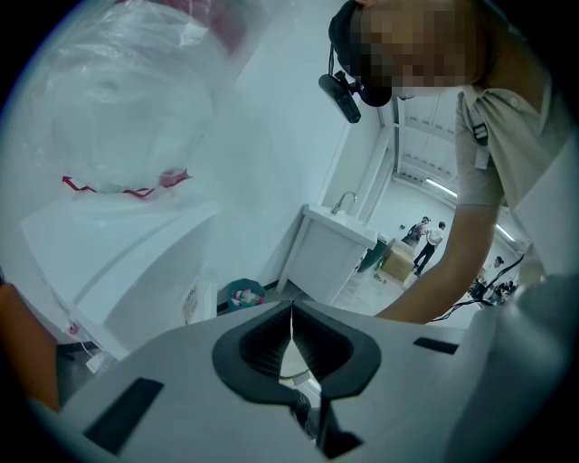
What depth does the camera see the surface at (384, 199) at?
1) 235.4 centimetres
2) 465.0 centimetres

2)

Which is further off, the surface at (281, 287) or the surface at (305, 233)?
1) the surface at (281, 287)
2) the surface at (305, 233)

1)

Guess how far the surface at (351, 237) is from the lens.
1) 43.6 centimetres
2) 79.2 centimetres

2)

Straight-line distance, the surface at (281, 287) to the surface at (305, 233)?
1) 6.9 centimetres
2) 27.6 centimetres
3) 55.1 centimetres
4) 13.8 centimetres

3)

When you look at this photo, can you tell me which of the two, the surface at (245, 237) or the surface at (383, 225), is positioned farther away from the camera that took it?
1) the surface at (245, 237)
2) the surface at (383, 225)

2)

